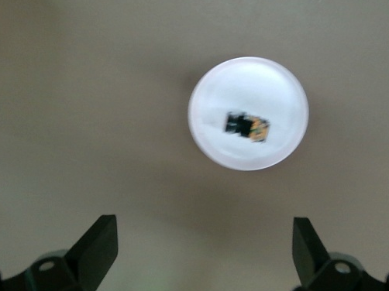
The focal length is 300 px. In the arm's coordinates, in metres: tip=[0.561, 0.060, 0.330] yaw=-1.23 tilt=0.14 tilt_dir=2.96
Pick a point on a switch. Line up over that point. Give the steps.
Switch: at (248, 126)
Where the gripper would land: (232, 104)
Error right in the image ~ 0.025 m
Error up in the image ~ -0.030 m
Image right, in the arm's axes = (cos(yaw), sin(yaw)) = (cos(-1.23), sin(-1.23)) = (0.334, -0.942)
Image up, in the arm's axes = (-sin(yaw), cos(yaw)) = (0.942, 0.334)
Move = error right * image right + error up * image up = 0.025 * (0.334, -0.942) + (-0.030) * (0.942, 0.334) = (-0.020, -0.034) m
New position = tip + move = (0.561, 0.060) + (-0.020, -0.034) = (0.541, 0.026) m
Length of the move = sqrt((-0.020)**2 + (-0.034)**2) = 0.039 m
Lined up to begin with (within 0.02 m)? 0.039 >= 0.02, so no
